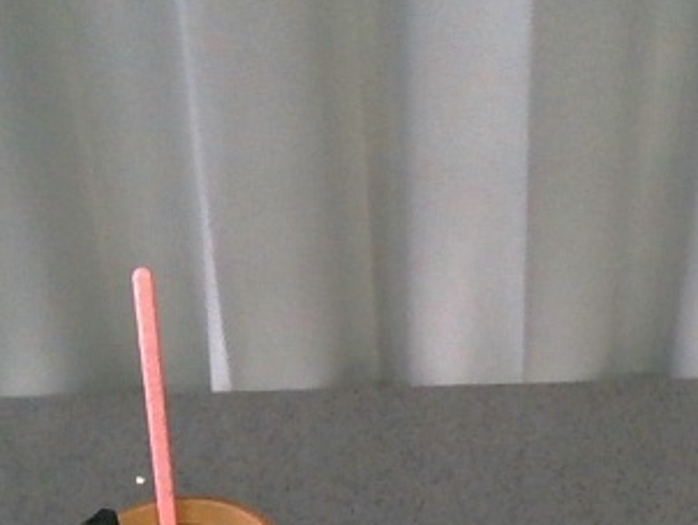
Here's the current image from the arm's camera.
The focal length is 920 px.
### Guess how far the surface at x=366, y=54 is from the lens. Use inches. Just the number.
23.0

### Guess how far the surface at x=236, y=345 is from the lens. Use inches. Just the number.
25.5

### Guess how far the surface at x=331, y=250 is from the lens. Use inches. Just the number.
24.6

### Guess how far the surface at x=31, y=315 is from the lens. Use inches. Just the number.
25.5

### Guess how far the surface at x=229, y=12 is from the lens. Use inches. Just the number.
21.3

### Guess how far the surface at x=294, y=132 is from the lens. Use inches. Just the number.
22.8

